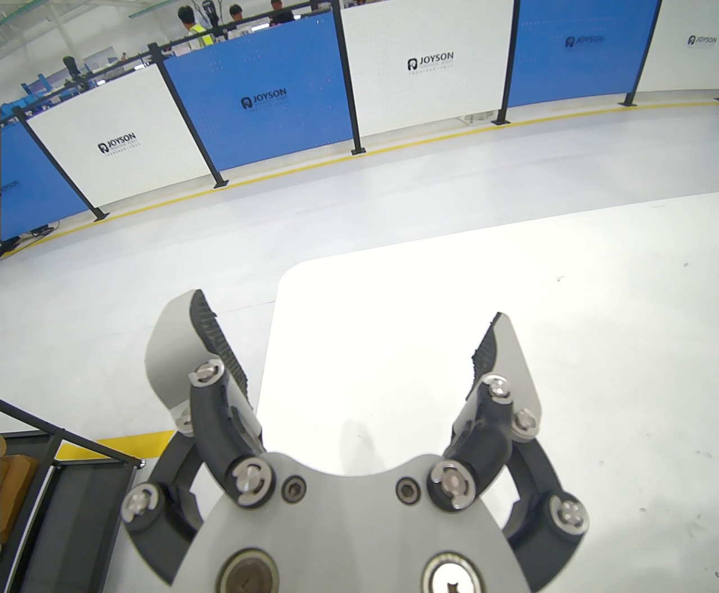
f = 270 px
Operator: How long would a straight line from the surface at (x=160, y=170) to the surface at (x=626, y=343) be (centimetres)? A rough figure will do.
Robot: 329 centimetres
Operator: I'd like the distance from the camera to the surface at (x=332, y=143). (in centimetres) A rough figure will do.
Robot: 261 centimetres
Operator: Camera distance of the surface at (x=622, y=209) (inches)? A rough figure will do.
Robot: 16 inches
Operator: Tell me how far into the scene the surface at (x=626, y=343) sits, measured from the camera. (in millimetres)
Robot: 263 millimetres
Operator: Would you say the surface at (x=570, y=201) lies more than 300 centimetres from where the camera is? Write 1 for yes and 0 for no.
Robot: 0
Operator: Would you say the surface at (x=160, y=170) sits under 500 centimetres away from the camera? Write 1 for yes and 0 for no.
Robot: 1
